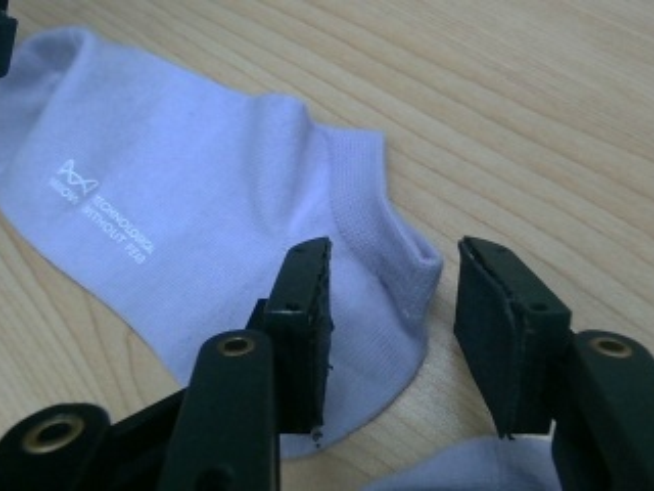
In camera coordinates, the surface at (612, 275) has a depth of 11.3 cm.
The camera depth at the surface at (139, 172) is 14.8 cm.
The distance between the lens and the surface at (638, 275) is 11.2 cm.
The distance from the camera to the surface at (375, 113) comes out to 15.1 cm.
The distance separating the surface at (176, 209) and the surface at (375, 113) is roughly 7.2 cm.
